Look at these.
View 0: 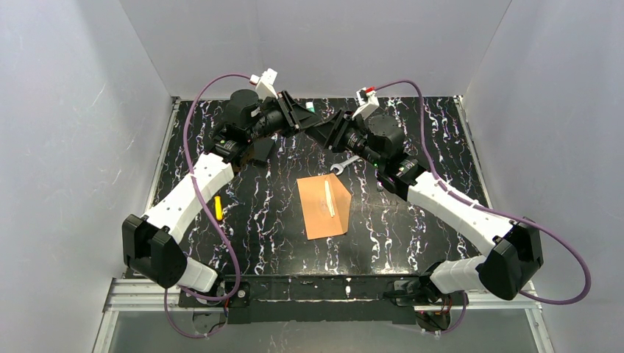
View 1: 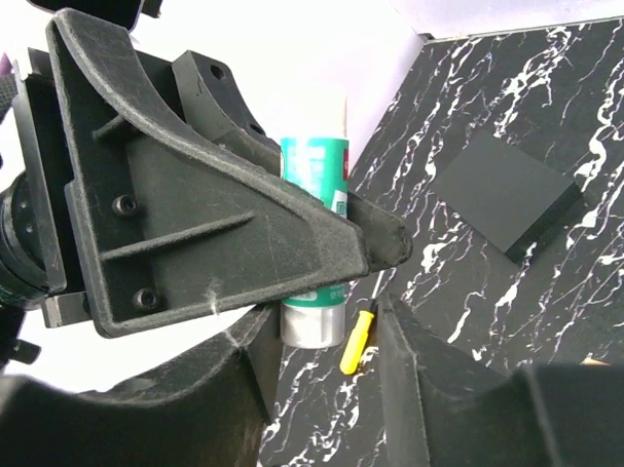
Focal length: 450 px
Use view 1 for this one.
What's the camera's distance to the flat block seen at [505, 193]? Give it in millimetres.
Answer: 495 mm.
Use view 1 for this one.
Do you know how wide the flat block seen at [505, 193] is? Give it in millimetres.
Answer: 99 mm.
